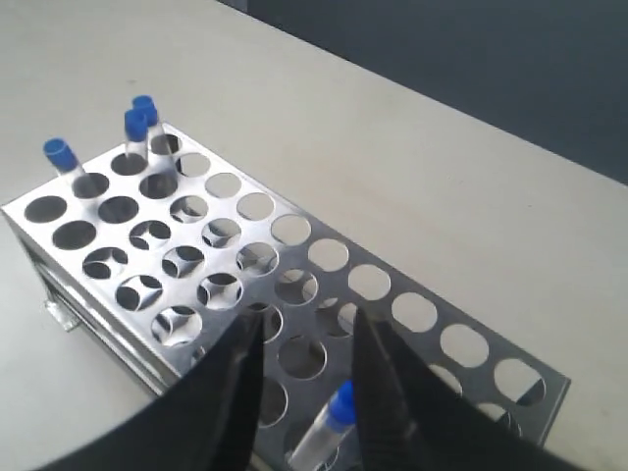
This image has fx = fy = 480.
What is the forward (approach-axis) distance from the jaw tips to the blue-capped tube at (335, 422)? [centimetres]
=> 2.7 centimetres
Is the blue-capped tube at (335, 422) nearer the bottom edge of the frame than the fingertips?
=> yep
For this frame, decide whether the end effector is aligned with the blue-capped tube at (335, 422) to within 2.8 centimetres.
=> nope
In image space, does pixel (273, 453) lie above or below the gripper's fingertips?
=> below
